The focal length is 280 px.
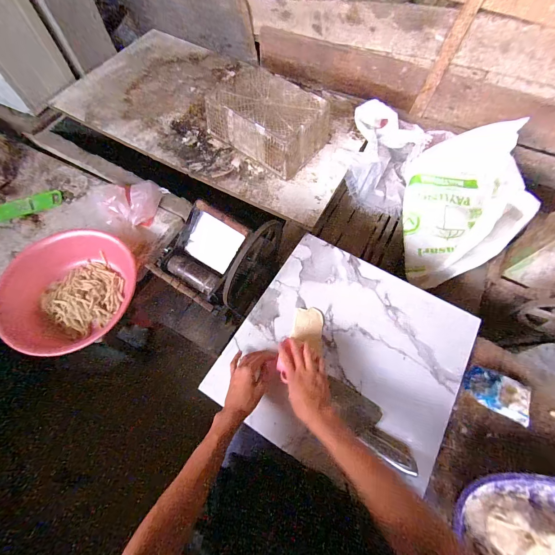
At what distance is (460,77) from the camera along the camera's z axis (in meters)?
1.21

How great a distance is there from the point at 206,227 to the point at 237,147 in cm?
39.0

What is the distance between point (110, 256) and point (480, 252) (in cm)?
128.3

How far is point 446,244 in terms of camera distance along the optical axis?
107.2 cm

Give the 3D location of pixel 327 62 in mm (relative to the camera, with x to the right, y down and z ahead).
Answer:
(240, -1033, 1356)

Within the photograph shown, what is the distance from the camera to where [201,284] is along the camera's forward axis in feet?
2.42

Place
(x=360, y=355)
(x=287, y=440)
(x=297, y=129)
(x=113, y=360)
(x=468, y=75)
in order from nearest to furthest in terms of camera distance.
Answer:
(x=287, y=440)
(x=360, y=355)
(x=113, y=360)
(x=297, y=129)
(x=468, y=75)

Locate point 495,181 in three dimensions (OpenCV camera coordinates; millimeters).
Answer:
(917, -404, 1184)

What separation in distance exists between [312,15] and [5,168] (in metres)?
1.52

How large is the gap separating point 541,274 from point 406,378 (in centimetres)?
60.8

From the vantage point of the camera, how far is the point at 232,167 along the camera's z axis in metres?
1.21

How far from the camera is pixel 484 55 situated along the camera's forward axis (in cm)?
112.3

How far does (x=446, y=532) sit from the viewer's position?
48.6cm

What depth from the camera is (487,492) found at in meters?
0.56

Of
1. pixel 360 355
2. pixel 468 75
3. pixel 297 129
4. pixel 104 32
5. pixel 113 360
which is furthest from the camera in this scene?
pixel 104 32

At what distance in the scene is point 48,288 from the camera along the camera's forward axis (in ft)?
3.15

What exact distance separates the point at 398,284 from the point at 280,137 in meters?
0.69

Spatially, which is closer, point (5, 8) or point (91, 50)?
point (5, 8)

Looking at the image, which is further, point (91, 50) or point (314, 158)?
point (91, 50)

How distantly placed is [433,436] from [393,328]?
239mm

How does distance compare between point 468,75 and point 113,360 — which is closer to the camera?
point 113,360

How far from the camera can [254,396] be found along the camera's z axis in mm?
544

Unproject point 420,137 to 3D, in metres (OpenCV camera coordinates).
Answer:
(0.625, -0.613, 1.230)
